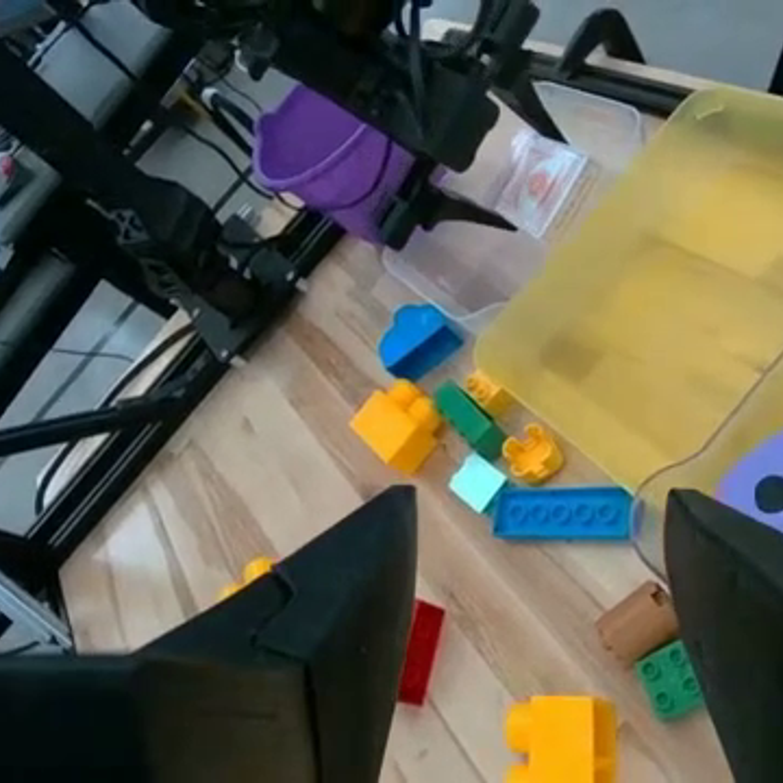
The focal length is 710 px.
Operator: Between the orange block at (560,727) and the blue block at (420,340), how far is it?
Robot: 31.1 centimeters
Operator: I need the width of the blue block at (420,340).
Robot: 6.3 centimeters
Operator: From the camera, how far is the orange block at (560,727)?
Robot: 37.7 centimeters
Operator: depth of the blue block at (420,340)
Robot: 57.5 centimeters
